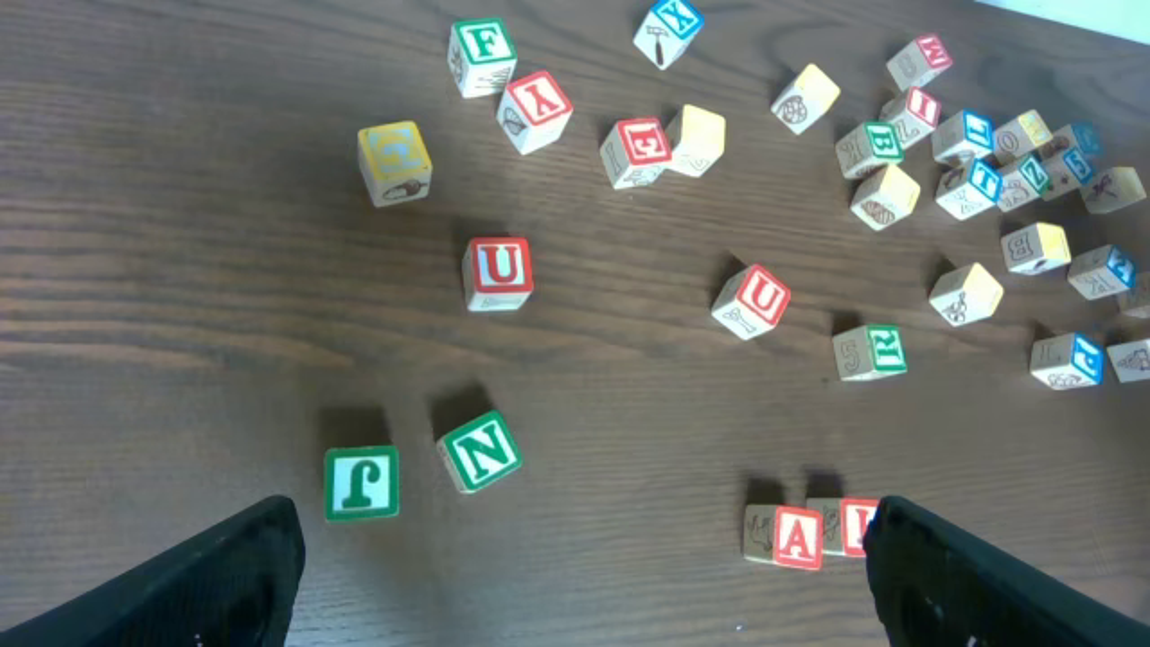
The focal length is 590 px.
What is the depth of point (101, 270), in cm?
26.9
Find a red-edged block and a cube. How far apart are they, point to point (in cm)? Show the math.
Red-edged block: pixel (796, 520), depth ≈ 31.4 cm
Cube: pixel (362, 468), depth ≈ 25.2 cm
Difference in the image plane ≈ 21.6 cm
Depth difference = 31.4 - 25.2 = 6.2 cm
Straight-line distance = √(difference in the image plane² + depth difference²) = √(21.6² + 6.2²) = 22.5 cm
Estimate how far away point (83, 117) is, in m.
0.28
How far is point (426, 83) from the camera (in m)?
0.35
